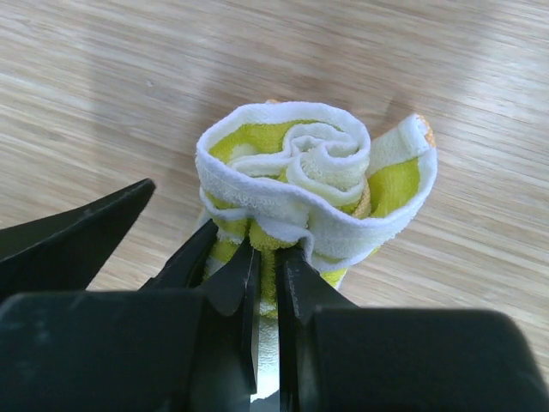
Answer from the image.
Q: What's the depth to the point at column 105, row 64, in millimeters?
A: 151 mm
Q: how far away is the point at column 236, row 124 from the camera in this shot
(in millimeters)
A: 120 mm
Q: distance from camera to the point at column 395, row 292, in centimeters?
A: 17.0 cm
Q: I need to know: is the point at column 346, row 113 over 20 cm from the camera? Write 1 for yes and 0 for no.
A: 0
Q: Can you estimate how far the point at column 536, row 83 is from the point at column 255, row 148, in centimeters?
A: 10.0 cm
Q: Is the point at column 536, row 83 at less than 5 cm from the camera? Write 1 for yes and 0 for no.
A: 0
